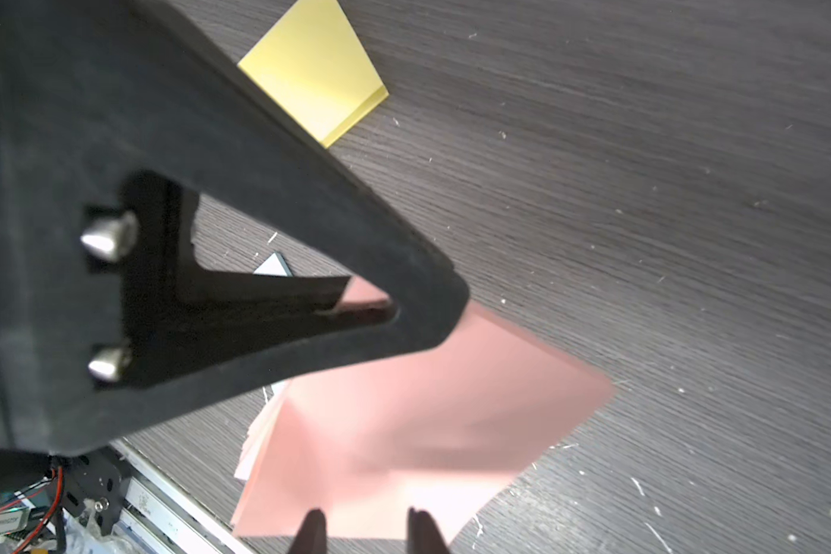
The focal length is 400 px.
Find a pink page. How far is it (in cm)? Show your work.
Position in the image: (420, 430)
Edges: (232, 519), (589, 367)
Apparent size = sqrt((589 - 232)^2 + (519 - 367)^2) = 388 px
Actual size: about 9.8 cm
Distance = focal length * actual size / apparent size = 400 * 9.8 / 388 = 10.1 cm
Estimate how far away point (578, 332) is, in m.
0.206
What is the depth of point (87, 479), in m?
0.334
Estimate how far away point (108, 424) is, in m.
0.070
